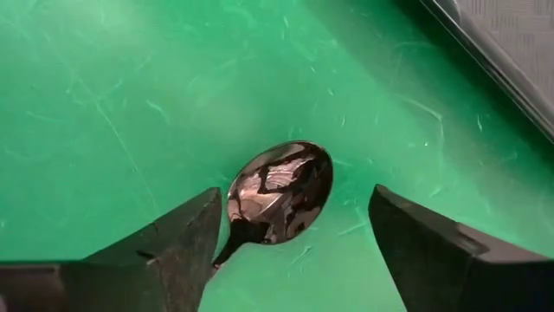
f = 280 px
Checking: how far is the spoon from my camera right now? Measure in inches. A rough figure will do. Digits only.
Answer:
5
